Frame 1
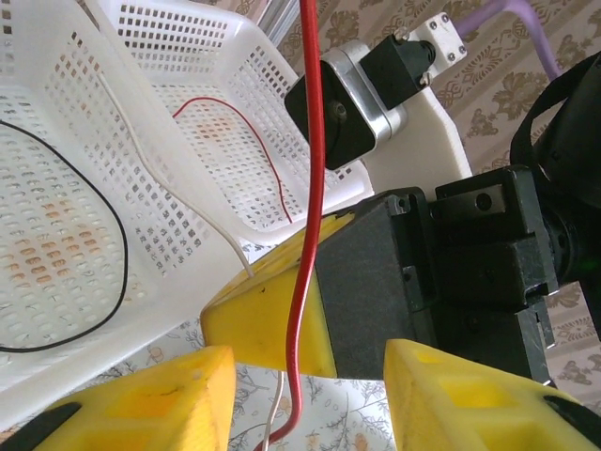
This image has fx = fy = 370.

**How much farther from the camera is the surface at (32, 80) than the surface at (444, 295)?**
252 millimetres

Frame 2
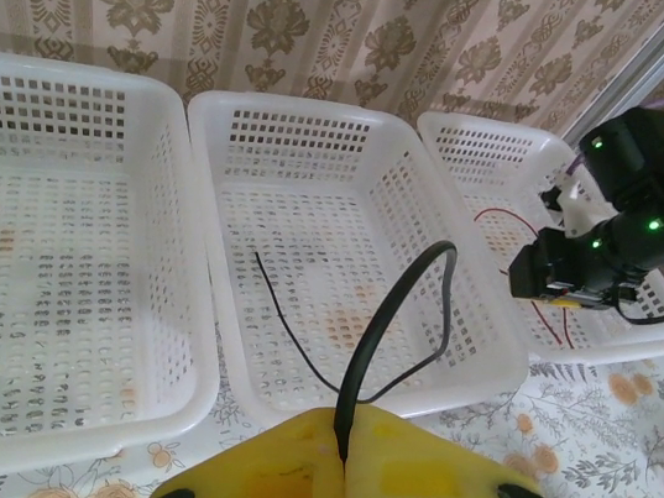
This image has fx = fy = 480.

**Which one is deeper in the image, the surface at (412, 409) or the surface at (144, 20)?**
the surface at (144, 20)

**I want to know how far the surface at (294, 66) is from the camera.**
562 millimetres

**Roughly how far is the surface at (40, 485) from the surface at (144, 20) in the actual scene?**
412 millimetres

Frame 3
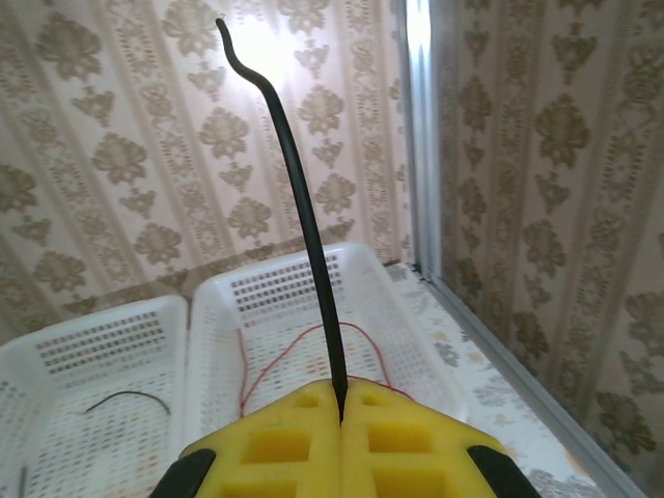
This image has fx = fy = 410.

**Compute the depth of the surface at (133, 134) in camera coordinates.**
524 millimetres

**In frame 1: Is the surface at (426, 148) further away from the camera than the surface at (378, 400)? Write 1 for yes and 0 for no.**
0

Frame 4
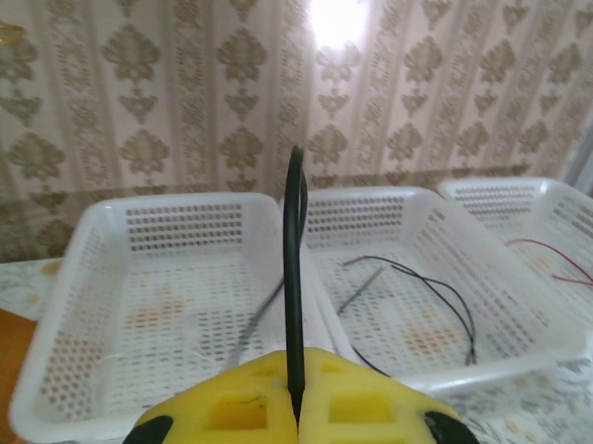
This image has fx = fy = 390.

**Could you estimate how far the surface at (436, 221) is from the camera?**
620 millimetres

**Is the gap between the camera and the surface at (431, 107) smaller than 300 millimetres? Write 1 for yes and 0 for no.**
0

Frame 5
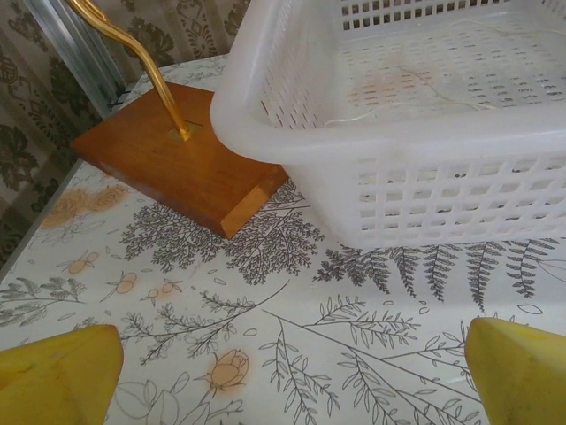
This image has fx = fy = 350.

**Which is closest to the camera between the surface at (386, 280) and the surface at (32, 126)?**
the surface at (386, 280)

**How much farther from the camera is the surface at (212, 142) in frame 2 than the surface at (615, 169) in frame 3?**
169 millimetres

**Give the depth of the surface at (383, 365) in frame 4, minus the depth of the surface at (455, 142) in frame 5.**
383 millimetres

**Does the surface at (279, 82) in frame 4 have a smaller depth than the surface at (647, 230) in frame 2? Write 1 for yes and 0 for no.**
0

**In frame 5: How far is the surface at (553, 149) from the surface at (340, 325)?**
117 millimetres

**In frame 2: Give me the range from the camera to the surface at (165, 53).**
504 millimetres

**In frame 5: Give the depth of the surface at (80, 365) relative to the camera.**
78 millimetres

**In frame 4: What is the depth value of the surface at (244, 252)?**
618 millimetres

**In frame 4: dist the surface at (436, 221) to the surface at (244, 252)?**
305 millimetres

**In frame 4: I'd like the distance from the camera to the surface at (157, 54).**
504 millimetres

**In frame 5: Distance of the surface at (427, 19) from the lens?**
353 millimetres

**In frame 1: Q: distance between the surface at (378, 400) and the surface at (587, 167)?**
391 millimetres

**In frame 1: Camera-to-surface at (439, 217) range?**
137 millimetres

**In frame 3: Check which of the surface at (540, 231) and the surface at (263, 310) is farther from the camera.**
the surface at (263, 310)

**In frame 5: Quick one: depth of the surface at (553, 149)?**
86 millimetres

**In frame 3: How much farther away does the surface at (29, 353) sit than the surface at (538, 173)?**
119 millimetres

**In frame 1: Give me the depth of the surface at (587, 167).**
147 millimetres

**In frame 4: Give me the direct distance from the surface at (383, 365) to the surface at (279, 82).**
408 millimetres

